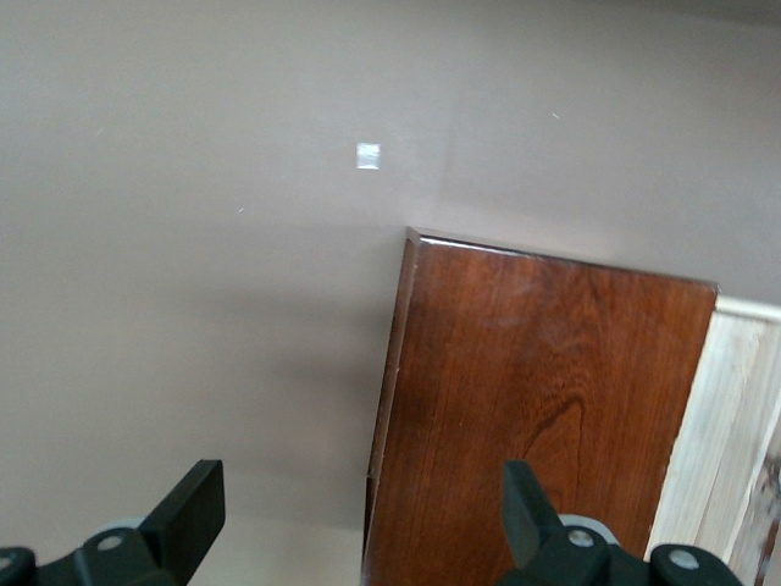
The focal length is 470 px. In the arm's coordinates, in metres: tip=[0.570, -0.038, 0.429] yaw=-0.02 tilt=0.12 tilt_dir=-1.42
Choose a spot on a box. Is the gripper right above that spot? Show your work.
Box: pixel (536, 403)
Going straight down, the gripper lands at: (378, 277)
Gap right in the picture ≈ 0.135 m
Gap up in the picture ≈ -0.078 m
Picture right, in the arm's axes = (cos(yaw), sin(yaw)) = (cos(-0.02), sin(-0.02)) = (1.000, -0.020)
Picture up, in the arm's axes = (-sin(yaw), cos(yaw)) = (0.020, 1.000)
Move = gap right × picture right + gap up × picture up = 0.135 × (1.000, -0.020) + (-0.078) × (0.020, 1.000) = (0.133, -0.081) m
New position = tip + move = (0.570, -0.038) + (0.133, -0.081) = (0.703, -0.119) m
Distance to move = √(0.133² + (-0.081)²) = 0.156 m
Lined up (within 0.02 m)? 0.156 ≥ 0.02, so no
